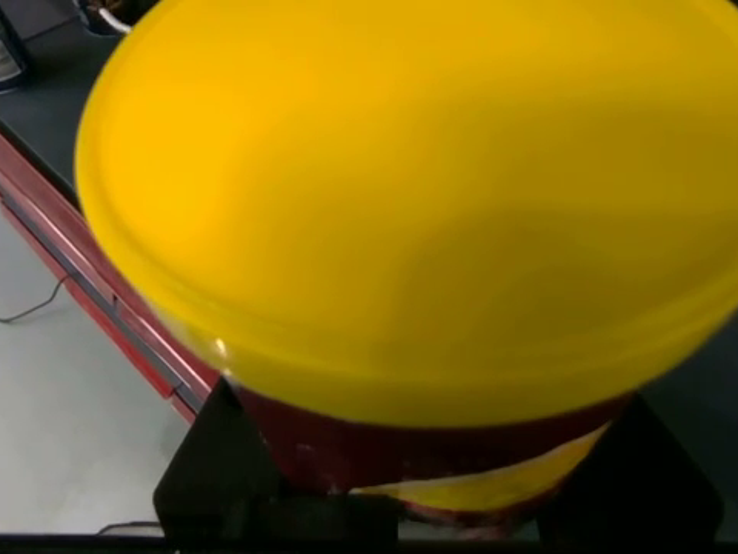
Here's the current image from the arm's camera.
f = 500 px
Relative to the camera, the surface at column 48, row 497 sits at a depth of 109.6 centimeters.
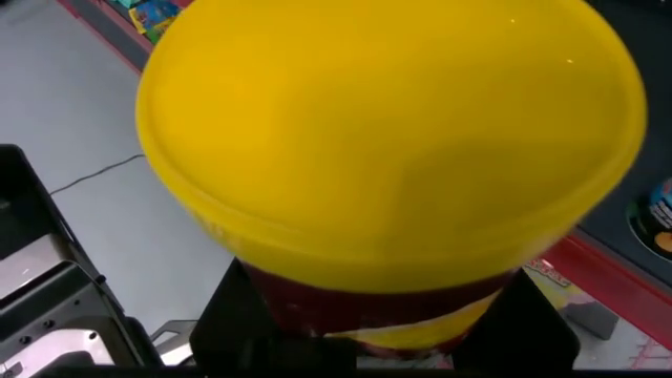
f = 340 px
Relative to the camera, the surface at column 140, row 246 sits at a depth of 130.5 centimeters.
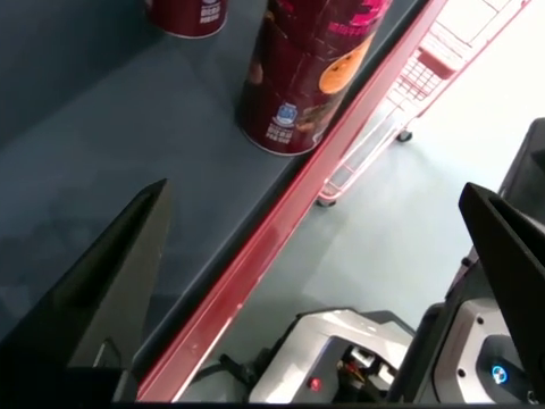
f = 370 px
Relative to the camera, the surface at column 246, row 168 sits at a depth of 25.3 centimeters.
